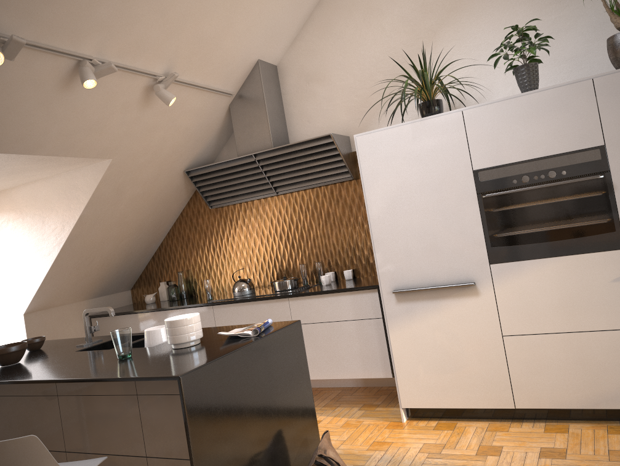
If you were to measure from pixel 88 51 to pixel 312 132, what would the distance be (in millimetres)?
2036

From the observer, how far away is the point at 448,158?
11.4 ft

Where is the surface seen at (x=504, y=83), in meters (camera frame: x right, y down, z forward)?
(1.45, -1.11, 4.03)

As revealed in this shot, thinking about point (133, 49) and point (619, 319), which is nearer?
point (619, 319)

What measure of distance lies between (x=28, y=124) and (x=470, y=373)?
3220mm

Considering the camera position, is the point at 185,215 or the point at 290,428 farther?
the point at 185,215

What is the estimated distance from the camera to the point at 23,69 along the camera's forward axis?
10.1 feet

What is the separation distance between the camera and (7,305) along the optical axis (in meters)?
4.93

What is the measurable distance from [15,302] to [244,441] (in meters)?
3.36

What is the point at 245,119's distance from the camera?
4736mm

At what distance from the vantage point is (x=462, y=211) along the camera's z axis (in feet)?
11.4

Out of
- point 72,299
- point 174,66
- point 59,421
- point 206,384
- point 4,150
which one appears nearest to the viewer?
point 206,384

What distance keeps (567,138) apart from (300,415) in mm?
2176

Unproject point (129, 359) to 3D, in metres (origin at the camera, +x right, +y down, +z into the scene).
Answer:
(-0.89, 0.62, 2.71)

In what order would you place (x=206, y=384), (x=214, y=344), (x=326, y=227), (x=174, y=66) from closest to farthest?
(x=206, y=384), (x=214, y=344), (x=174, y=66), (x=326, y=227)

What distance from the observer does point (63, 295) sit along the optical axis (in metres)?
5.08

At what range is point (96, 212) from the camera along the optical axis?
4.54 meters

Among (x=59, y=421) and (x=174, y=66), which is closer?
(x=59, y=421)

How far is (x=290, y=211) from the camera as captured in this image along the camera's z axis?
16.3 ft

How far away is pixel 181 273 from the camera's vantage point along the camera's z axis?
18.1 ft

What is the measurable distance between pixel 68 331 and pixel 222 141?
2320mm

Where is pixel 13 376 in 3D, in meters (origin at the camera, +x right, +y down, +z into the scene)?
(-1.49, 0.72, 2.77)

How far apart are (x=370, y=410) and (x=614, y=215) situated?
2.18m
